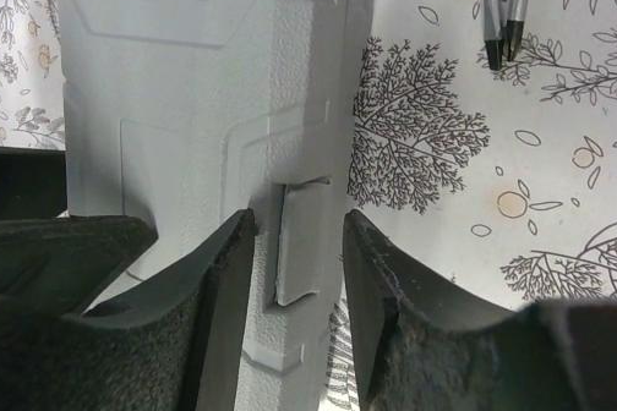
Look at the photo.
**Question:** To get my fingers lined up with the grey case at (213,34), which way and how far do I move sideways?
**Answer:** Left: 1.0 inches.

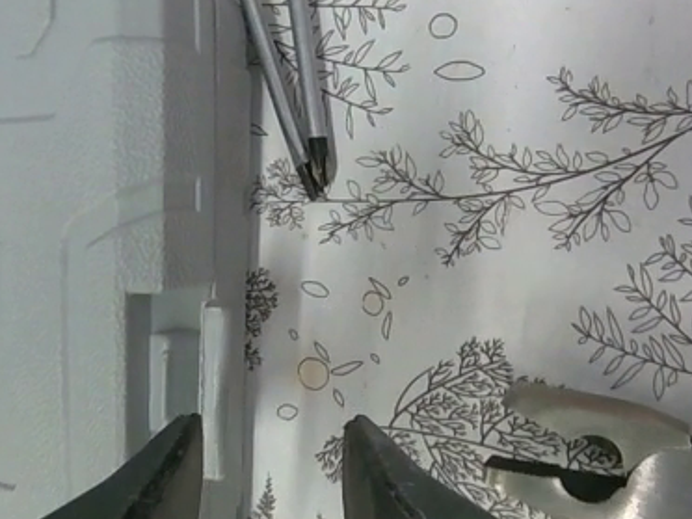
**Question:** To get my fingers lined up with the pliers at (683,484), which way and how far do I move sideways?
**Answer:** Right: 3.1 inches.

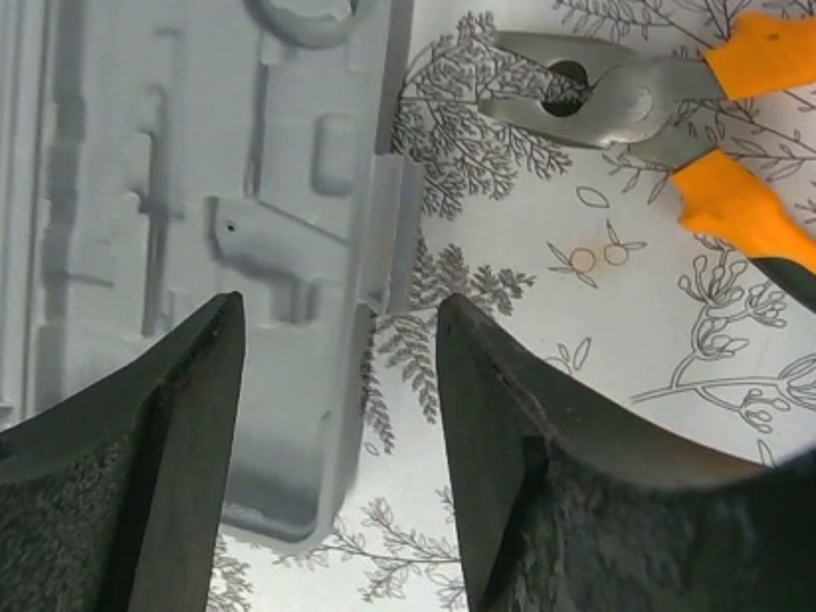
**Question:** To get my fingers lined up with the grey case at (86,103), which way and how far do I move sideways?
**Answer:** Left: 3.4 inches.

